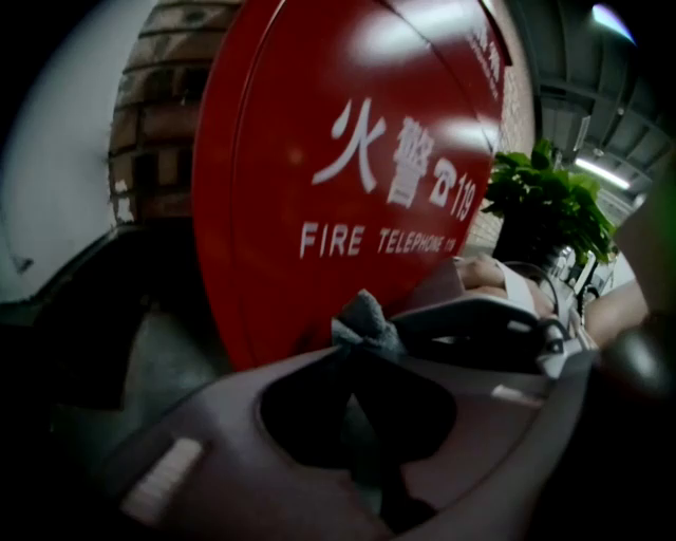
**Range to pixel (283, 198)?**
0.069 meters

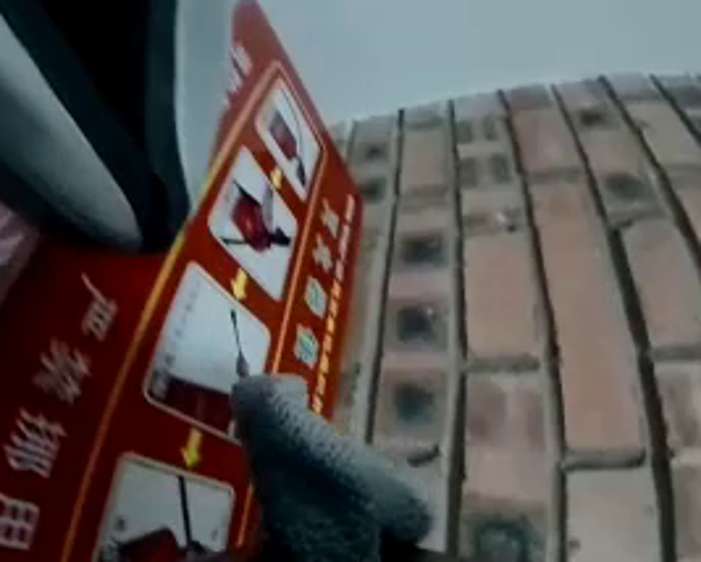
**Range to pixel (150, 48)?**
0.069 meters

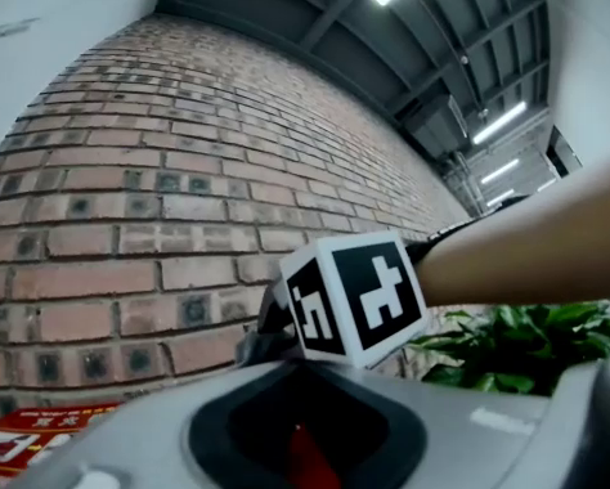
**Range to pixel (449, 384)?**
0.293 meters

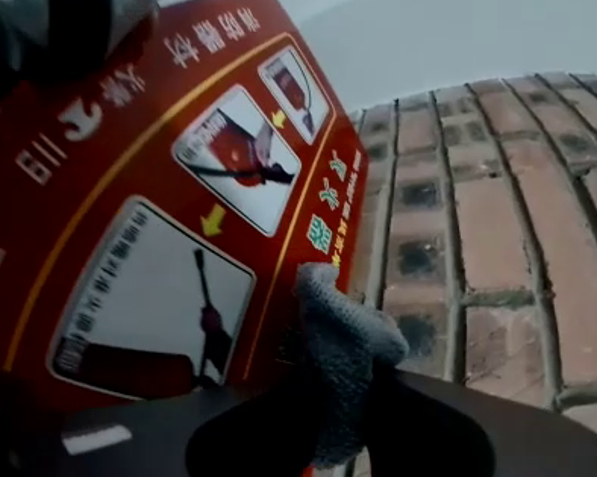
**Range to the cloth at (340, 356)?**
0.081 meters

